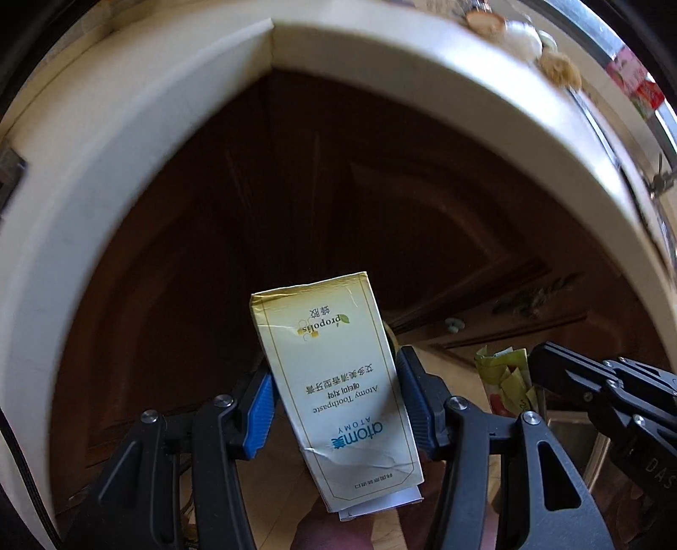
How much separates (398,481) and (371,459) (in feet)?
0.071

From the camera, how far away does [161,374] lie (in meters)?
0.219

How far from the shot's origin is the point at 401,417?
107mm

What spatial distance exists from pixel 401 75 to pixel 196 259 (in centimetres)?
22.2

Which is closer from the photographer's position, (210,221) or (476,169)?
(476,169)

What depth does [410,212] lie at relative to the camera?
0.821 ft

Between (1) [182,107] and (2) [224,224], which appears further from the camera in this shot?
(2) [224,224]

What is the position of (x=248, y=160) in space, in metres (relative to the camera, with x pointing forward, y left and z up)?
(0.213, 0.082, 0.118)

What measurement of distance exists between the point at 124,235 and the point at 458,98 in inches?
8.07

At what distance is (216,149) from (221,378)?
42.7cm

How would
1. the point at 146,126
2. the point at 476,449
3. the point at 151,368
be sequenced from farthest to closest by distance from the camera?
the point at 151,368 → the point at 146,126 → the point at 476,449

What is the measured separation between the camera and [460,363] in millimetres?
766

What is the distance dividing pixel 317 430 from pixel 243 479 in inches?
32.49

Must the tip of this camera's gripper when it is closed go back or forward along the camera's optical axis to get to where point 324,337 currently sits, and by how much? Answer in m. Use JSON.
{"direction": "back", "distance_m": 0.025}

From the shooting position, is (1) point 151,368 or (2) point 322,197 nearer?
(1) point 151,368

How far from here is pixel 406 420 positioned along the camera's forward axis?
4.24 inches

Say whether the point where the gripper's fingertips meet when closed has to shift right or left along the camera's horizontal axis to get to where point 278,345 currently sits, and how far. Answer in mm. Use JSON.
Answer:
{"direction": "left", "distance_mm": 23}

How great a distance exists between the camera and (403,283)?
1.335 feet

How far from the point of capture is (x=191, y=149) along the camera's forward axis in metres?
0.126

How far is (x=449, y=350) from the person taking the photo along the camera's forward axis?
2.258 ft

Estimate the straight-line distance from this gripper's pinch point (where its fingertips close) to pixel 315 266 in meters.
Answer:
0.409

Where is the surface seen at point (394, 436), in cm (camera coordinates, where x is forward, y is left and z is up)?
(10.5, -2.7, -7.0)

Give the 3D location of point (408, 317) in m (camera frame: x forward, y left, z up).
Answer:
(0.521, -0.146, -0.063)

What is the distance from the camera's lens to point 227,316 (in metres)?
0.368

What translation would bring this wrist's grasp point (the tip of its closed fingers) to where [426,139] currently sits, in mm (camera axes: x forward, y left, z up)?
(26, -64, 140)

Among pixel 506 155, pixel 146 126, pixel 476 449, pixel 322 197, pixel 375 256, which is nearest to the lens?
pixel 476 449

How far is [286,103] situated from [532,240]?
0.795 ft
